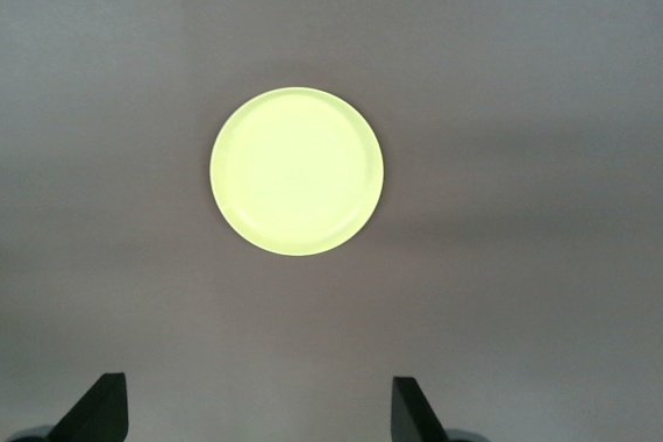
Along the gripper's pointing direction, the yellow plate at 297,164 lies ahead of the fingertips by 34 cm.
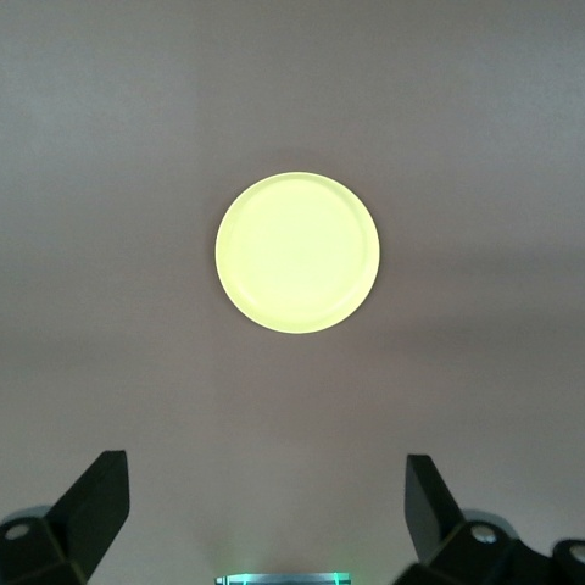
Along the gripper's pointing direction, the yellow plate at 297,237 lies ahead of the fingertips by 39 cm.
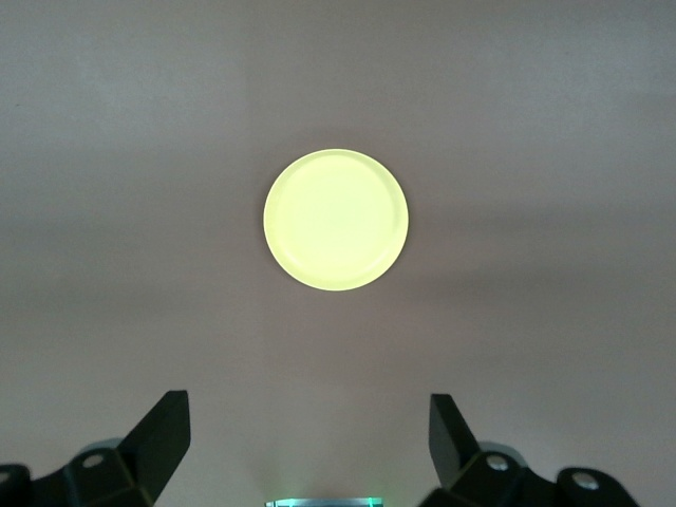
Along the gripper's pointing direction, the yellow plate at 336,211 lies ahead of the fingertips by 38 cm.
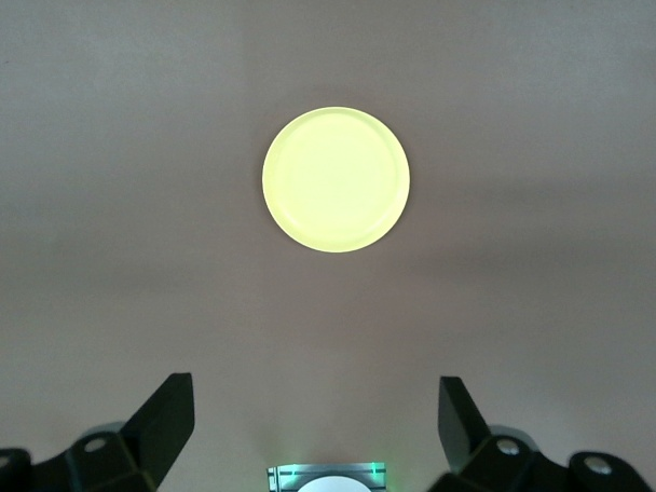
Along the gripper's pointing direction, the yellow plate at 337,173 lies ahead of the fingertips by 39 cm.
